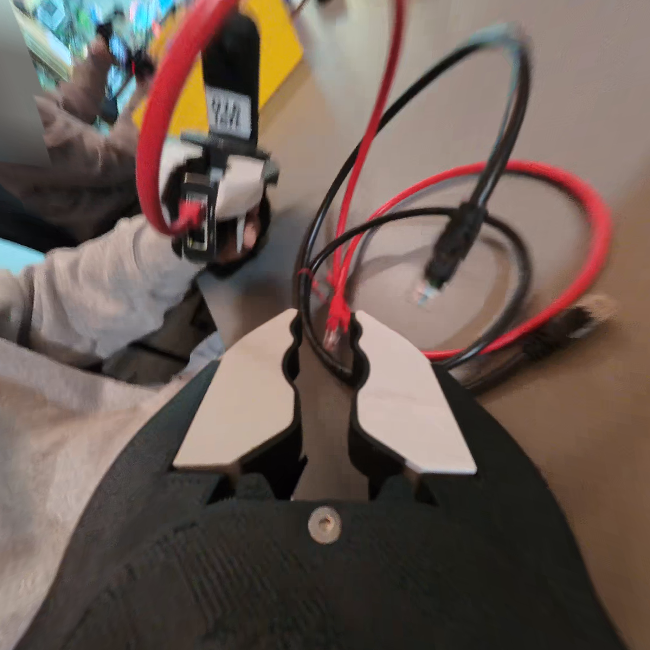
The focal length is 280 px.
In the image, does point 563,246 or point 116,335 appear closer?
point 563,246

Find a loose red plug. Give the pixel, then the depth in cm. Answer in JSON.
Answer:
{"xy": [335, 317], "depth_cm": 20.1}

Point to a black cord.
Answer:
(307,320)

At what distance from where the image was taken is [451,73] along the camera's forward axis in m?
0.267

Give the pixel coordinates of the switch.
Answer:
(198, 225)

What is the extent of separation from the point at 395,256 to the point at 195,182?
0.467 feet

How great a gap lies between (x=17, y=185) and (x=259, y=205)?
1.053 metres

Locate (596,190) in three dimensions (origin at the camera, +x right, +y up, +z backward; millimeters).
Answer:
(150, 74, -158)

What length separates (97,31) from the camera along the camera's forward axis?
0.946 m

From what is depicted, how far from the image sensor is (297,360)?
0.350ft

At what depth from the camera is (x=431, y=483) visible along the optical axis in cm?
6.1

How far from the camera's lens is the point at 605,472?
0.365 ft

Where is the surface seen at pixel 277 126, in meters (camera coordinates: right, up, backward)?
(-0.072, 0.297, -0.431)

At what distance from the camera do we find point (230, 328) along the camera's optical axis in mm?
283

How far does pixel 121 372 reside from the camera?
6.487ft

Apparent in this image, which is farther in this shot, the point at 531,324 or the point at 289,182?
the point at 289,182

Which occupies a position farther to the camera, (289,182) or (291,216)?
(289,182)

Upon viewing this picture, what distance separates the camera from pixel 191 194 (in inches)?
7.06

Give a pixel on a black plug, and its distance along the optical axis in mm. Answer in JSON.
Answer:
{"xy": [446, 255], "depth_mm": 134}

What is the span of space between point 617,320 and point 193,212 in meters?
0.222
